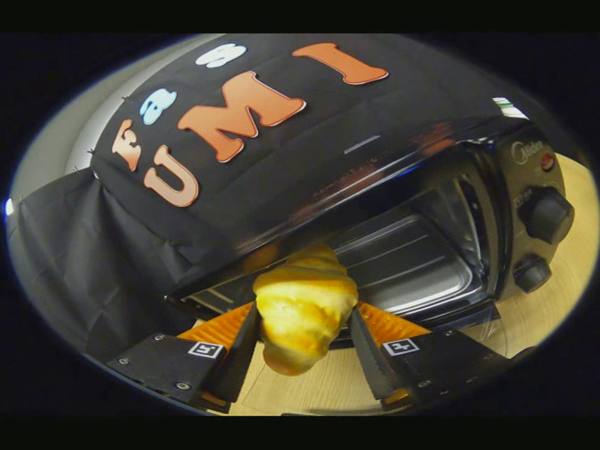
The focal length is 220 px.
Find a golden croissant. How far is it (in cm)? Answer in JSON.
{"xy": [303, 306], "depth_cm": 11.7}
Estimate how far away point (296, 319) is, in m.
0.117
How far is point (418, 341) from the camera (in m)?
0.076
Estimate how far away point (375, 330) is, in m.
0.099
